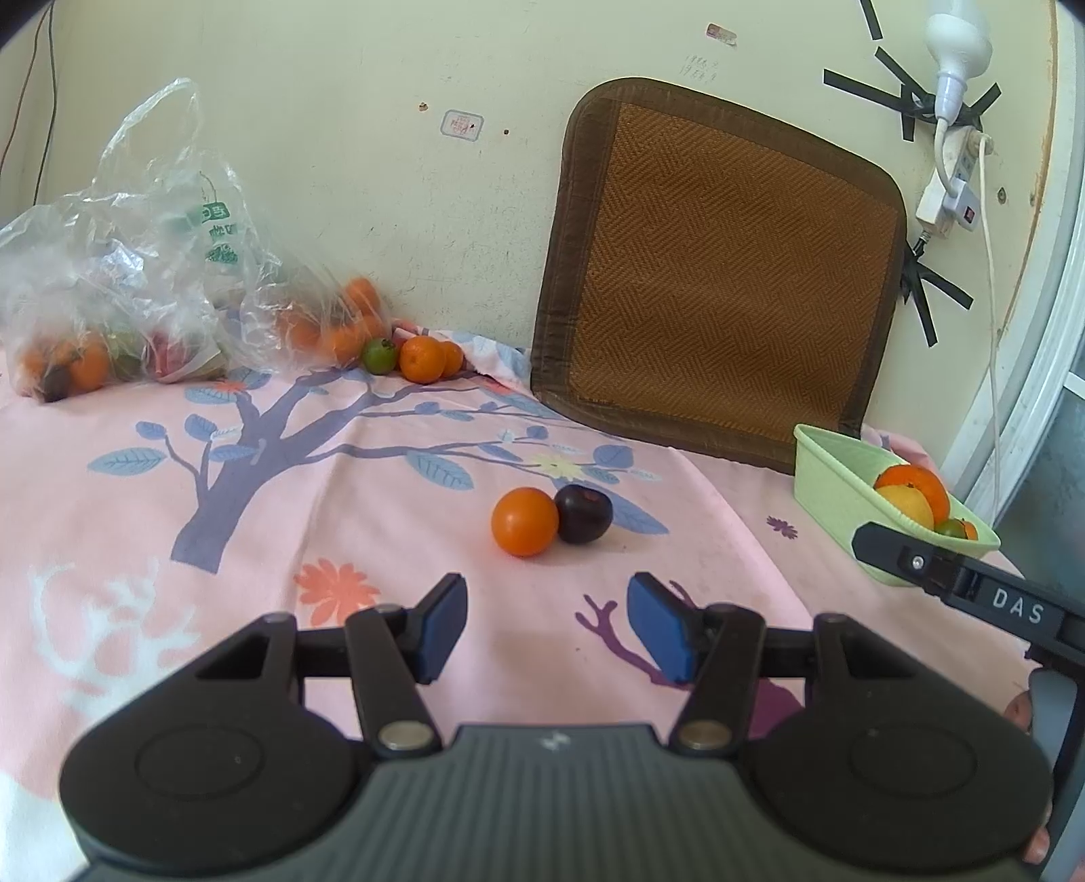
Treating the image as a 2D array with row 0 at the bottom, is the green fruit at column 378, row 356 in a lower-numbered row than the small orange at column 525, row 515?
no
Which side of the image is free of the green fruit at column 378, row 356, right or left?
right
